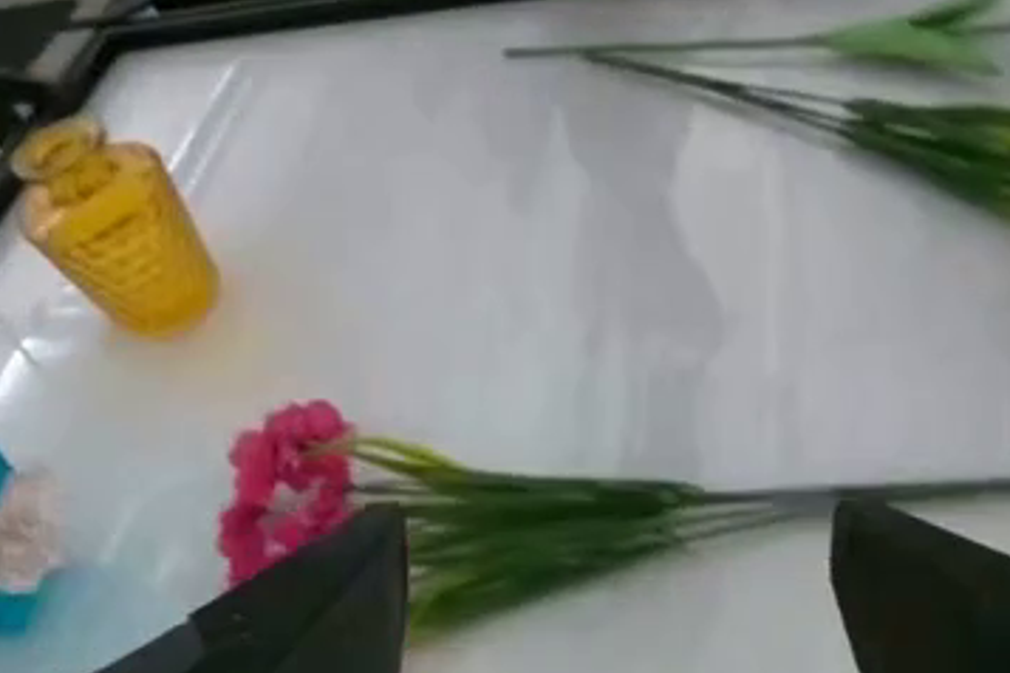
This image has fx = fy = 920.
(1) To move the yellow vase toward the frame edge it is already nearest, should the wrist yaw left or right?
Solution: right
(2) To spot the magenta sprig near the end of an edge-to-edge sweep of the photo, should the sweep begin at the left or right edge?
Solution: right
(3) Should a person facing the camera turn left to look at the yellow vase?
Solution: no
